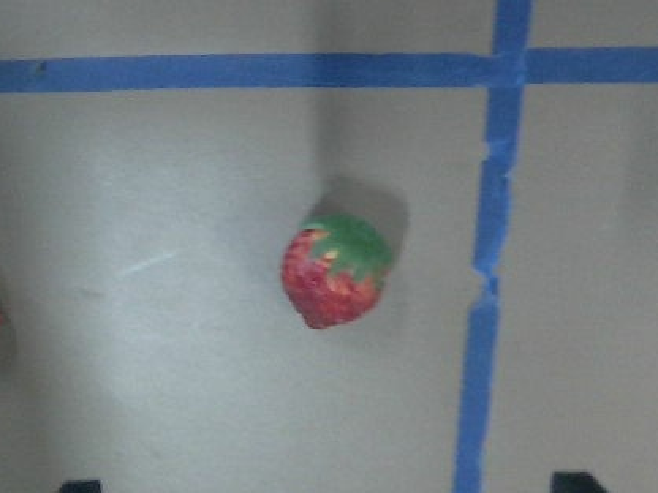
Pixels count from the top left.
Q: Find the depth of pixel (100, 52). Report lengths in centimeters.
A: Around 21.4 cm
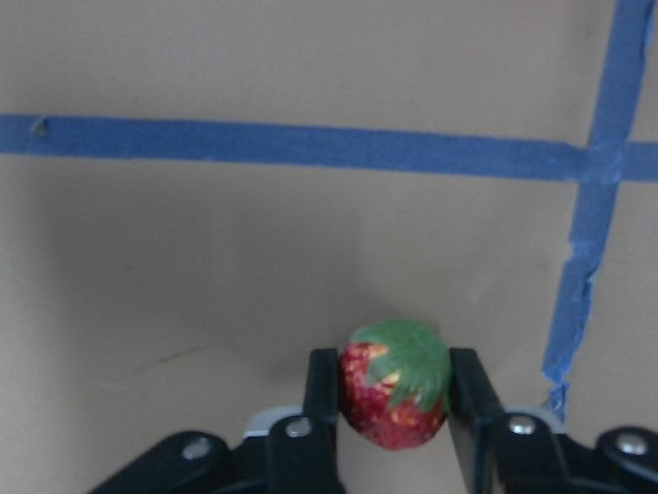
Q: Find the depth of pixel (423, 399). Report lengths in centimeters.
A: Around 13.3 cm
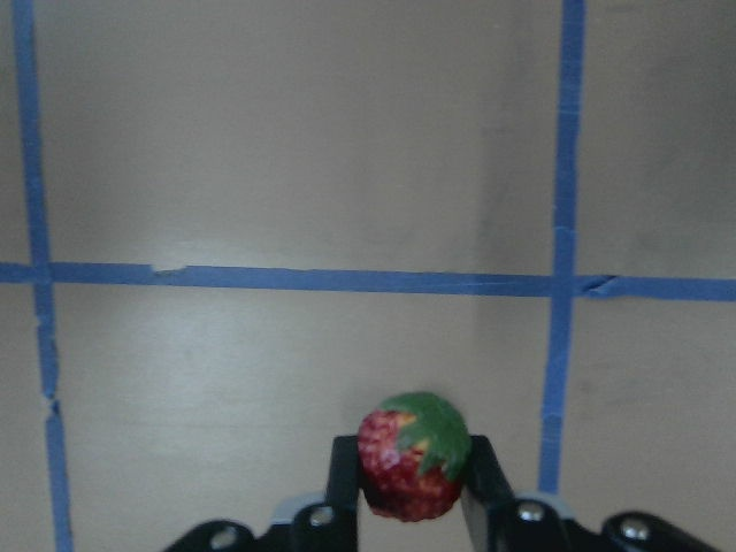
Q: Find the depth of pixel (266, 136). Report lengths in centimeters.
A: Around 24.1 cm
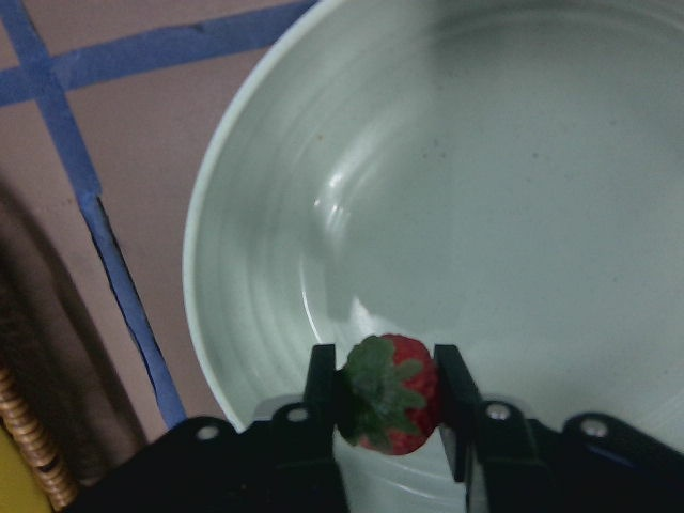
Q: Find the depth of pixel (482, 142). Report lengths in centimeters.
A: Around 14.0 cm
